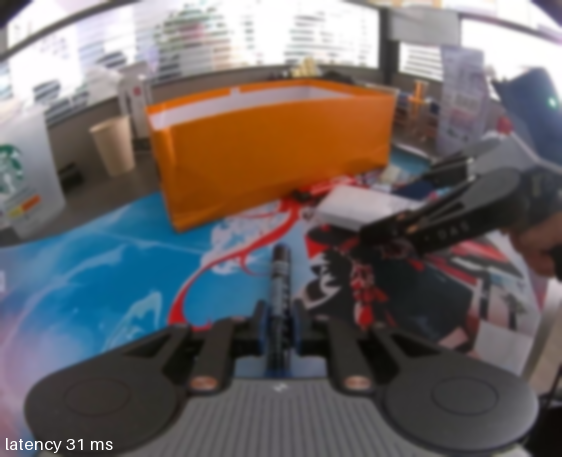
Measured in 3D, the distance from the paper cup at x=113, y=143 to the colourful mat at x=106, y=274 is 0.26 m.
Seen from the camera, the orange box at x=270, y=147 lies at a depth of 0.23 m.
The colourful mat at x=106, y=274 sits 0.20 m from the camera.
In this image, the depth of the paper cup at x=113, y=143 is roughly 0.34 m.
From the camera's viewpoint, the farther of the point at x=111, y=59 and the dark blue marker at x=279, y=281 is the point at x=111, y=59.
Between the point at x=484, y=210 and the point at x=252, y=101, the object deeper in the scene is the point at x=252, y=101.
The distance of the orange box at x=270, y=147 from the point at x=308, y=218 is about 0.08 m.
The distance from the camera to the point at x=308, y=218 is 0.25 m.
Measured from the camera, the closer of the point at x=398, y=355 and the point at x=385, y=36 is the point at x=398, y=355.
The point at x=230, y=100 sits 0.35 m from the camera.
